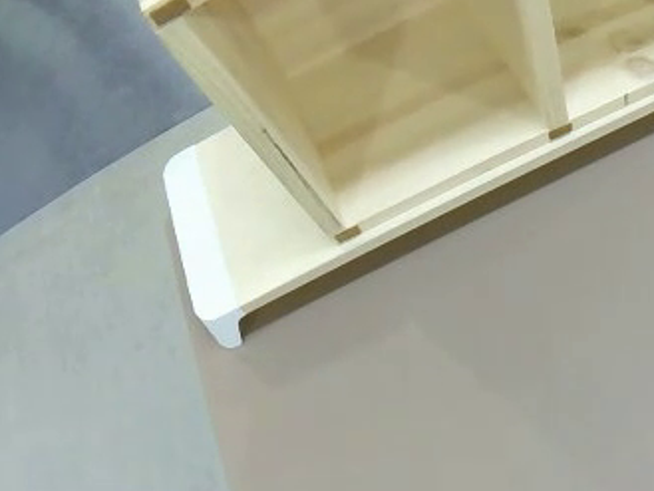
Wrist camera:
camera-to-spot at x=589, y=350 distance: 53.3 centimeters
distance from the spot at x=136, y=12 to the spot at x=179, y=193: 191.5 centimeters
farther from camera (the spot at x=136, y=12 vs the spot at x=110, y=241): The spot at x=136, y=12
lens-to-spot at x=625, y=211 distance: 57.0 centimeters
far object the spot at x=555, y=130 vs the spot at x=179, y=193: The spot at x=179, y=193
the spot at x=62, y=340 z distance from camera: 183.5 centimeters
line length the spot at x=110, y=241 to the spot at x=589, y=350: 159.7 centimeters
